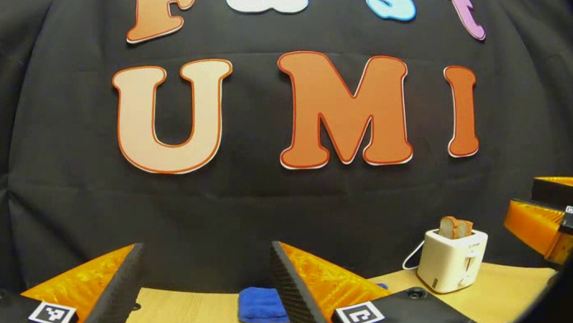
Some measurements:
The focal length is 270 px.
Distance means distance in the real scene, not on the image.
Between point x=392, y=129 and point x=272, y=238, what's the distance? 43.6cm
Compute the depth of point x=272, y=238 in camera coordinates. 64.9cm
Looking at this photo, what's the depth of point x=182, y=120? 61.3cm
distance camera point x=377, y=241 67.4cm
If I drew a straight line from point x=272, y=30 to point x=182, y=120, how long would it be? 37.5cm
So how far is point x=222, y=198 from point x=214, y=16? 57.6cm
how far away is point x=222, y=198 from the camera in this shot 62.6cm
Tell me the distance from the viewpoint to point x=272, y=30. 64.5cm
